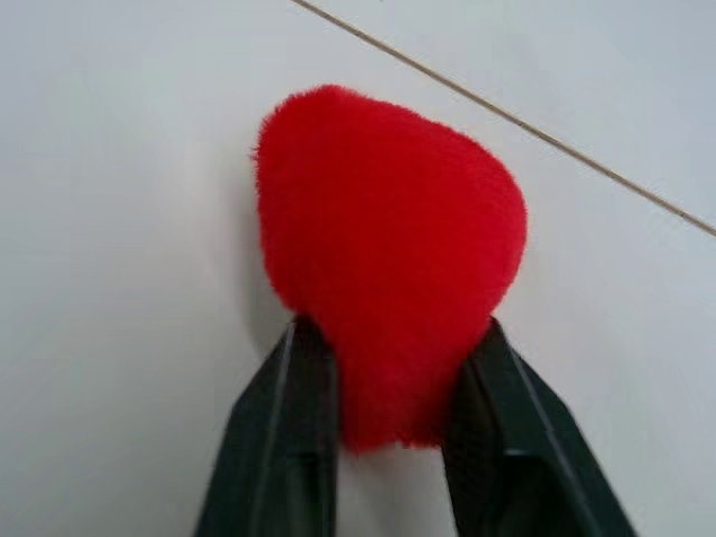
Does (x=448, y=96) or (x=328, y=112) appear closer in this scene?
(x=328, y=112)

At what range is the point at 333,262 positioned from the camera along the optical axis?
7.3cm

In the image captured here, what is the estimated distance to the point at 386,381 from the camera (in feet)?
0.22

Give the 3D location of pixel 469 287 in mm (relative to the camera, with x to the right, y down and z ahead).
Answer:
(18, 3, 70)

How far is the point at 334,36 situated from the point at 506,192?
0.11 m

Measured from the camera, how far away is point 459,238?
71 millimetres

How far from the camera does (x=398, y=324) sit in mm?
67

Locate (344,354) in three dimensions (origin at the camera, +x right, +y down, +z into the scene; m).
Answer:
(-0.002, 0.014, 0.070)

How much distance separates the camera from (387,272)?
0.07 metres

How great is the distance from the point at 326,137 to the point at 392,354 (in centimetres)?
4.0

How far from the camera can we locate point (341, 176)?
7.6 cm

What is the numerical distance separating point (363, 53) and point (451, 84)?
0.110 feet

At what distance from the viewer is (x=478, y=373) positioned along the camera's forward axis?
0.07m

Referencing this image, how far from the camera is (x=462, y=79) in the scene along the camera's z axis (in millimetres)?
160

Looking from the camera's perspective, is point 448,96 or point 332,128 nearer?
point 332,128

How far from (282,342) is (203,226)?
6.0cm

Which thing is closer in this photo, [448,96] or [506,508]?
[506,508]

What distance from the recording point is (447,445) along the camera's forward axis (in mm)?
74

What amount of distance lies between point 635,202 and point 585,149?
2.5 centimetres

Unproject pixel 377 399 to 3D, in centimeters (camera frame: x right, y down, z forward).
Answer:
(0.3, 2.0, 6.9)
